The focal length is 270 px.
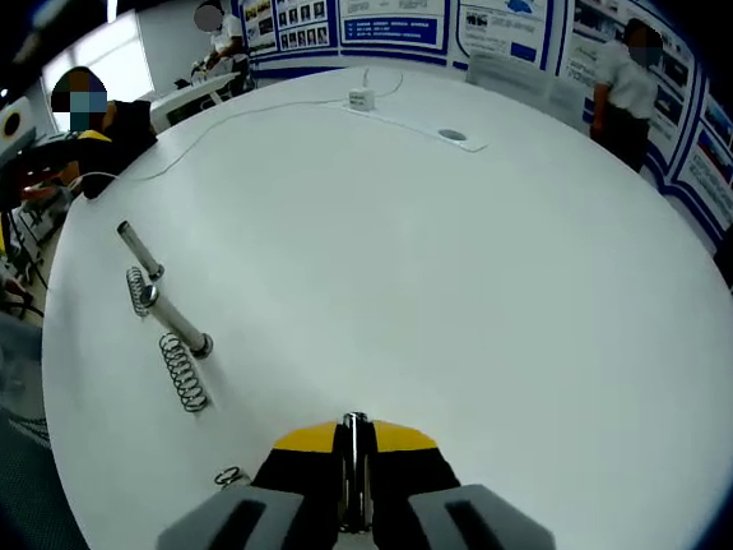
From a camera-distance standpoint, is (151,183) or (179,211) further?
(151,183)

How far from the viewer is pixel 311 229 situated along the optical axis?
20.1 cm

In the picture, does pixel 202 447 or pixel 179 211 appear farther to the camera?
pixel 179 211

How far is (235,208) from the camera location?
22.5 centimetres

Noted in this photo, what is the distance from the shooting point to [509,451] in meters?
0.101

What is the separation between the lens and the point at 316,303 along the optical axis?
15.9cm

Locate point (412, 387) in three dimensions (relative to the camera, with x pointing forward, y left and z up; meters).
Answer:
(0.127, -0.024, -0.056)

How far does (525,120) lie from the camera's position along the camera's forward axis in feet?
1.509

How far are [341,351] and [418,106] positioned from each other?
471mm

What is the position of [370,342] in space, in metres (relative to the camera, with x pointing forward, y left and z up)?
(0.143, -0.002, -0.037)

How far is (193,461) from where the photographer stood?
3.73 inches

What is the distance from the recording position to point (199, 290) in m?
0.167

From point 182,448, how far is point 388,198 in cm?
23.5

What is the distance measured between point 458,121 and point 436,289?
0.357 m

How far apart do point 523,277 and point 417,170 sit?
0.496 ft

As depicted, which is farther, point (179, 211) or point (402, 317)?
point (179, 211)

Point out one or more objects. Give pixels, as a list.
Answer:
- thin metal pin (352, 471)

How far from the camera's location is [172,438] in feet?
0.332
